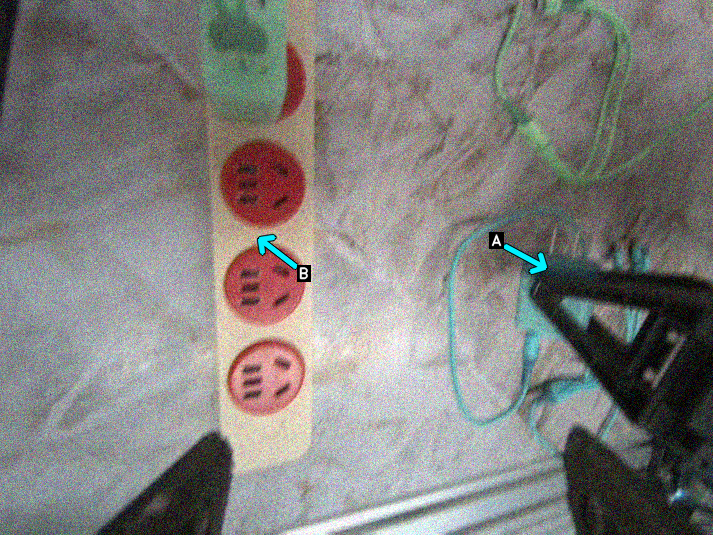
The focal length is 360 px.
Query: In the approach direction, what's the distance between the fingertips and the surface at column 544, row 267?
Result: Counting only the direction the gripper points, the surface at column 544, row 267 is ahead of the jaw tips by 11.9 centimetres.
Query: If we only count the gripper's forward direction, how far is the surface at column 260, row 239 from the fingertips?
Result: The fingertips would come level with the surface at column 260, row 239 after a forward move of 8.9 centimetres.
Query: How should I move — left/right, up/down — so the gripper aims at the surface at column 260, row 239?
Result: To point right at the surface at column 260, row 239, I need to shift 6.4 centimetres to the left and 1.4 centimetres up.
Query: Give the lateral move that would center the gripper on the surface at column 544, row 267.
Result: The sideways correction needed to align the end effector with the surface at column 544, row 267 is 8.7 centimetres to the right.
